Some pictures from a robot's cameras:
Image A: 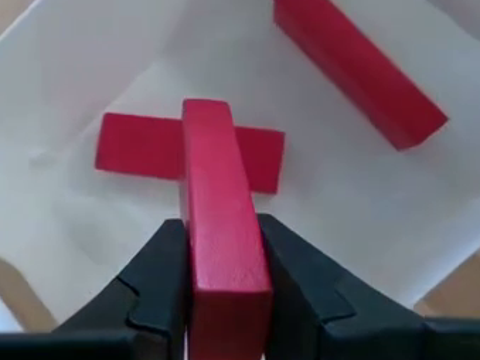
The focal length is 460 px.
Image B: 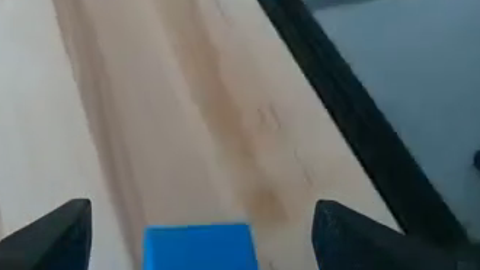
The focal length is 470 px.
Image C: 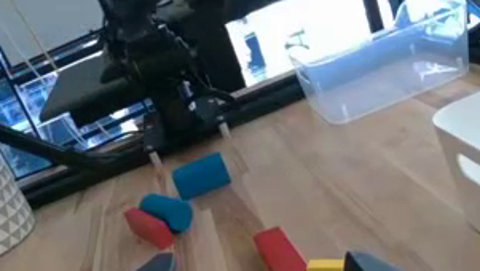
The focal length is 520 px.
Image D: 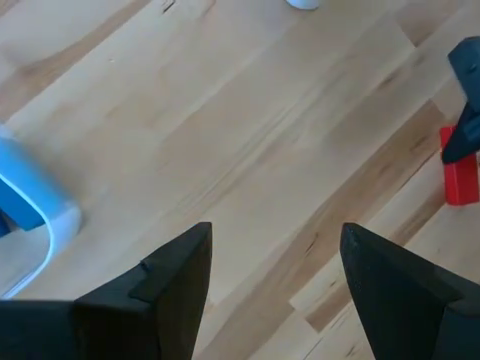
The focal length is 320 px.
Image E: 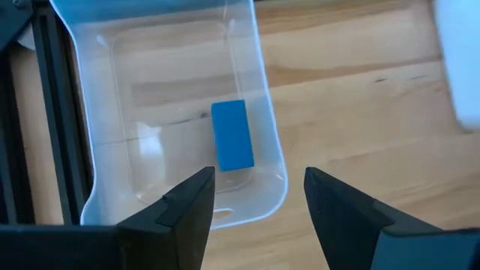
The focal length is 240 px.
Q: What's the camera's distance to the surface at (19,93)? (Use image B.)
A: Maybe 177 mm.
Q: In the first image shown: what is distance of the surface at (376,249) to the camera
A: Its depth is about 192 mm.
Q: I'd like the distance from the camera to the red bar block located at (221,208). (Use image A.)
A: That's 100 mm.
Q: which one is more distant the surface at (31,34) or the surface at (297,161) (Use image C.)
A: Probably the surface at (31,34).
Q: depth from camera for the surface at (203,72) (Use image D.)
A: 271 mm or so.
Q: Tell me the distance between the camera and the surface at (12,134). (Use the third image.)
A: It's 705 mm away.
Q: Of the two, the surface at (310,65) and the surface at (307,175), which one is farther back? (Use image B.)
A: The surface at (310,65), it's more distant.
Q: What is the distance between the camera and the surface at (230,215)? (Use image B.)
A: Estimated at 166 mm.
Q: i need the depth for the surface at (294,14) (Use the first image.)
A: Looks like 184 mm.
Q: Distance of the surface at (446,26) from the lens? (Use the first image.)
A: Close to 194 mm.
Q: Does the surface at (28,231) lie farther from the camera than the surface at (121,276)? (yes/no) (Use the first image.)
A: Yes.
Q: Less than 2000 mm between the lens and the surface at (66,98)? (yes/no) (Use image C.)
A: Yes.
